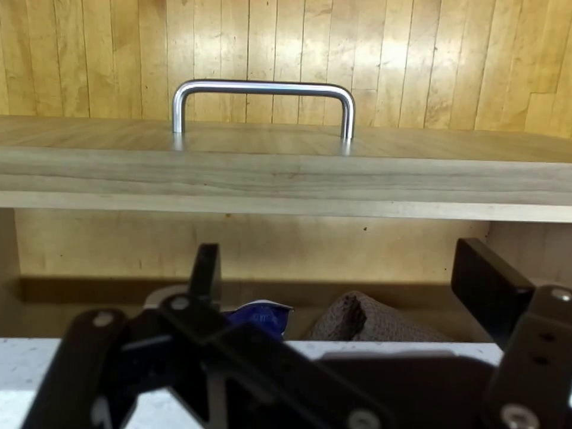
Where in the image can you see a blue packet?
(264,316)

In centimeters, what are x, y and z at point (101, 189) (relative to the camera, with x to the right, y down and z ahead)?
(-8.2, -1.1, 18.8)

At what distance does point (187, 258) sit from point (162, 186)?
0.132 meters

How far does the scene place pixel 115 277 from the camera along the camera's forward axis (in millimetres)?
312

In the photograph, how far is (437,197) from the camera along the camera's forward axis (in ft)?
0.670

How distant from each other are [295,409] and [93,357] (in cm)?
4.7

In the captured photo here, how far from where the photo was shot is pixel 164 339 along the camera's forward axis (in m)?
0.111

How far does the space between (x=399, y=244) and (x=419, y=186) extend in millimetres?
130

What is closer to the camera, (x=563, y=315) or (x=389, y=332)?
(x=563, y=315)

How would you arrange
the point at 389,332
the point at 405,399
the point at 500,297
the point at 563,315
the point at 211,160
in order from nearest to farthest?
1. the point at 405,399
2. the point at 563,315
3. the point at 500,297
4. the point at 211,160
5. the point at 389,332

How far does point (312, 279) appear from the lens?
0.326 metres

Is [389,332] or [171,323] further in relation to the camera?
[389,332]

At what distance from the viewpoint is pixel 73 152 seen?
0.183 meters

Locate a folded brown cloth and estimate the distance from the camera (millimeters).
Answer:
[376, 322], 285 millimeters

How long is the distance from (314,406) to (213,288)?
2.44 inches

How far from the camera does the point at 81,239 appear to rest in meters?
0.304

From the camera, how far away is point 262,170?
0.191m

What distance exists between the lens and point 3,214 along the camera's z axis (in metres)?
0.283

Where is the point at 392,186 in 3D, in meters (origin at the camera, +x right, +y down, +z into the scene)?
(0.048, -0.013, 0.201)
